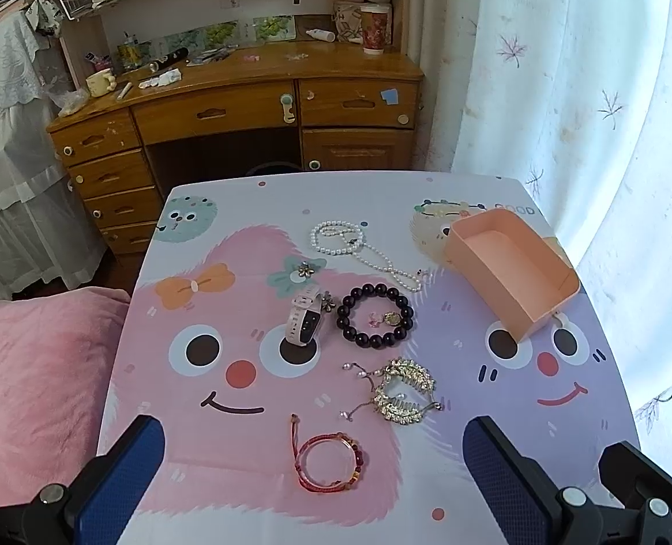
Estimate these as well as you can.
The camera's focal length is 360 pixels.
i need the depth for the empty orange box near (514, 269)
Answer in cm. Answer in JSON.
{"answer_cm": 46.9}
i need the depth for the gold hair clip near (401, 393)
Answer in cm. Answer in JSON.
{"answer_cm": 35.3}
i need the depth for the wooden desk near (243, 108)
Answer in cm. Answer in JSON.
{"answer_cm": 90.7}
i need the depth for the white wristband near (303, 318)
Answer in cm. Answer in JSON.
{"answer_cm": 40.1}
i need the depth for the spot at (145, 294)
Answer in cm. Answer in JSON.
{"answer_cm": 43.9}
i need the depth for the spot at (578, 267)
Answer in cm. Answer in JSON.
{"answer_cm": 47.1}
